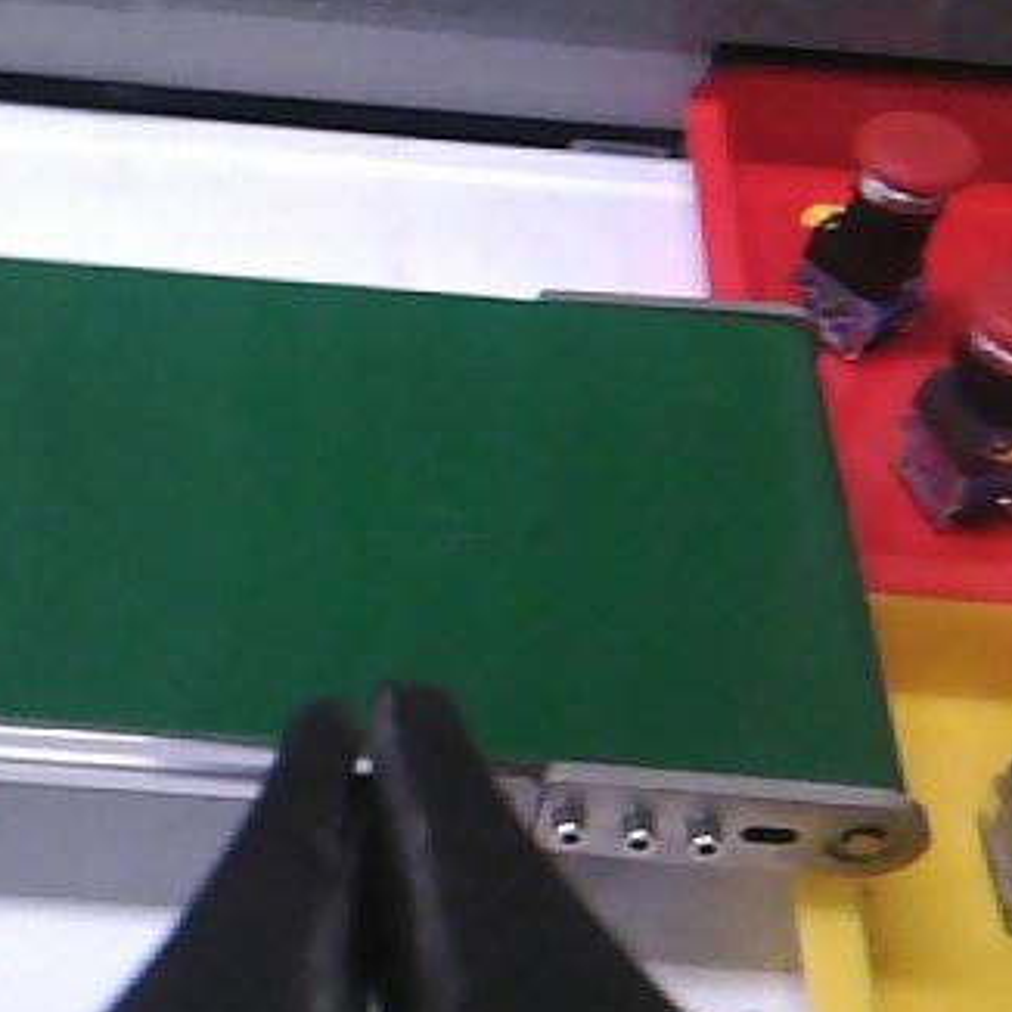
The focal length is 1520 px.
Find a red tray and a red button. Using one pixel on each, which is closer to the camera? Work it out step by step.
Red tray: at (771, 122), depth ≈ 57.9 cm
Red button: at (920, 153), depth ≈ 46.7 cm
Comparison: 46.7 < 57.9
Answer: red button
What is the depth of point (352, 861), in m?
0.09
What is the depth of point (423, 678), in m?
0.33
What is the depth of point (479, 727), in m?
0.33
